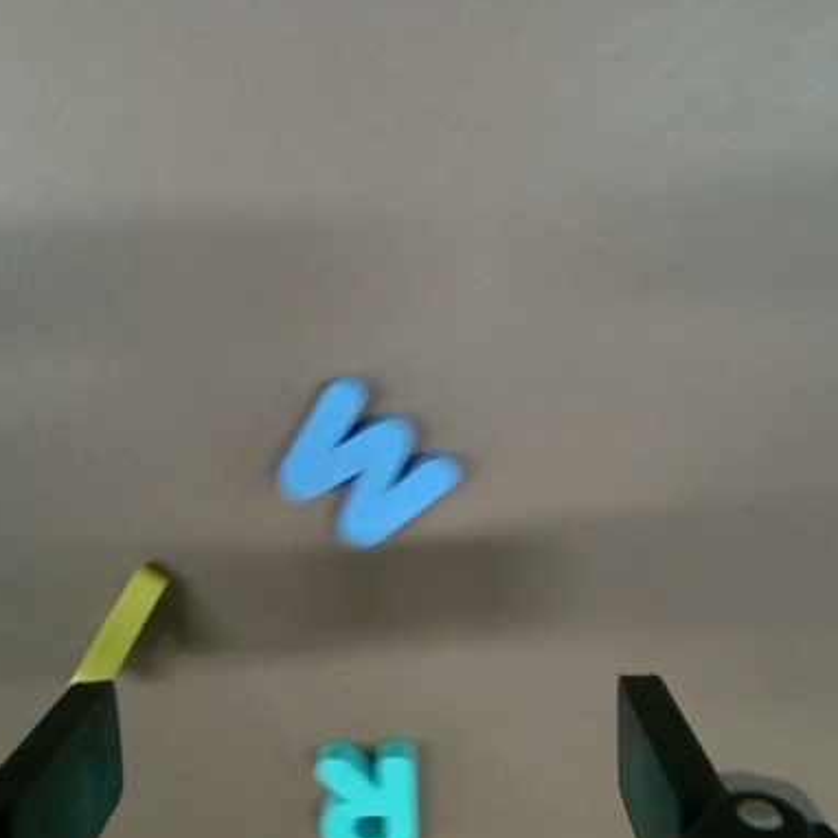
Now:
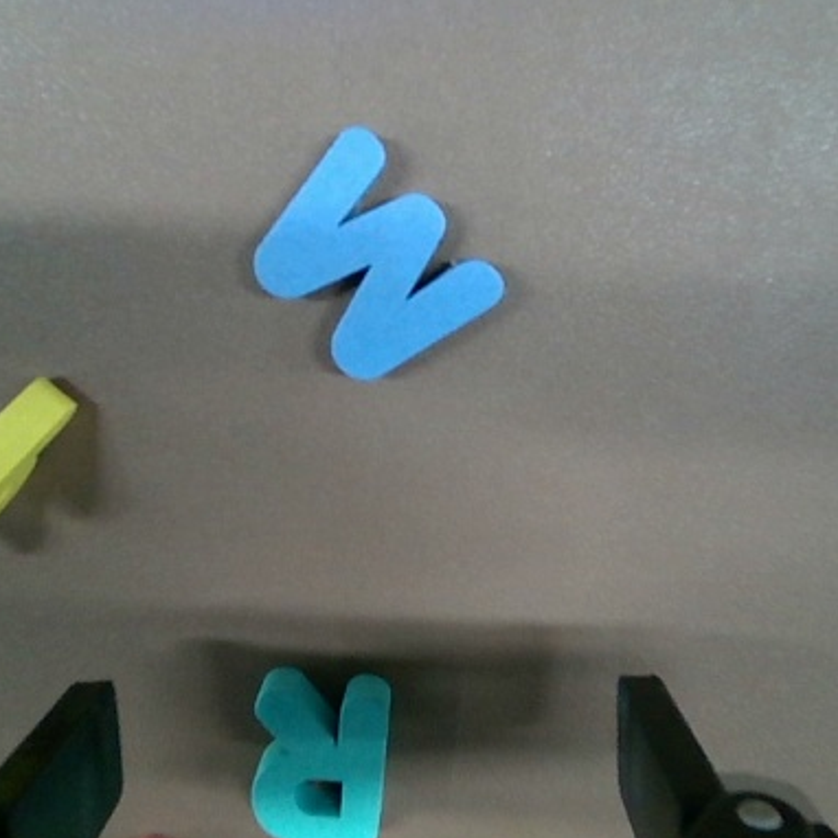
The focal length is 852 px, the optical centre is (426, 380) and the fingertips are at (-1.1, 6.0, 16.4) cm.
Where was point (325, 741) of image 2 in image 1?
[369, 789]
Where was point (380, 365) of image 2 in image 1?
[376, 536]
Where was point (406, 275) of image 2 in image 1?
[386, 476]
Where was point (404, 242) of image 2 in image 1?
[382, 454]
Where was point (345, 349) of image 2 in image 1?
[349, 528]
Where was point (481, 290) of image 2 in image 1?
[444, 476]
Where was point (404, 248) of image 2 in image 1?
[382, 458]
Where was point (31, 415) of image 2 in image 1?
[141, 593]
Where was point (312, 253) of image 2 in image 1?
[316, 470]
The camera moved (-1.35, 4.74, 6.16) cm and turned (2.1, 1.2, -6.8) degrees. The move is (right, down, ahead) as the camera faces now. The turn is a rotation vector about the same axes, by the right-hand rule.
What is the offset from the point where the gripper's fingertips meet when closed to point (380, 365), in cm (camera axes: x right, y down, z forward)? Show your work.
Match in image 1: (376, 536)
Lens distortion: small
Corrected for the turn = (376, 536) rotated by (-2.1, -1.2, 6.8) degrees = (338, 561)
Parallax in y = 561 - 365 = 196 px
Pixels from centre = 561 - 380 = 181 px
Depth = (focal length * move down - pixels from centre * move ahead) / parallax = (852 * 4.74 - 181 * 6.16) / 196 = (4038.48 - 1114.96) / 196 = 2923.52 / 196 = 14.9 cm
Right of the camera = (x - centre x) * depth / focal length = (380 - 426) * 14.9 / 852 = -0.8 cm
Down from the camera = (y - centre y) * depth / focal length = (365 - 380) * 14.9 / 852 = -0.3 cm
From the fingertips = (right, down, depth) - fingertips = (-0.8, -0.3, 14.9) - (-1.1, 6.0, 16.4) = (0.3, -6.3, -1.5) cm
Between the fingers? no
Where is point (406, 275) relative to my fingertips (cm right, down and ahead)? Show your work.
Match in image 1: (386, 476)
Lens distortion: small
Corrected for the turn = (386, 476) rotated by (-2.1, -1.2, 6.8) degrees = (355, 501)
Parallax in y = 501 - 275 = 226 px
Pixels from centre = 501 - 380 = 121 px
Depth = (focal length * move down - pixels from centre * move ahead) / parallax = (852 * 4.74 - 121 * 6.16) / 226 = (4038.48 - 745.36) / 226 = 3293.12 / 226 = 14.6 cm
Right of the camera = (x - centre x) * depth / focal length = (406 - 426) * 14.6 / 852 = -0.3 cm
Down from the camera = (y - centre y) * depth / focal length = (275 - 380) * 14.6 / 852 = -1.8 cm
From the fingertips = (right, down, depth) - fingertips = (-0.3, -1.8, 14.6) - (-1.1, 6.0, 16.4) = (0.8, -7.8, -1.8) cm
Between the fingers? no
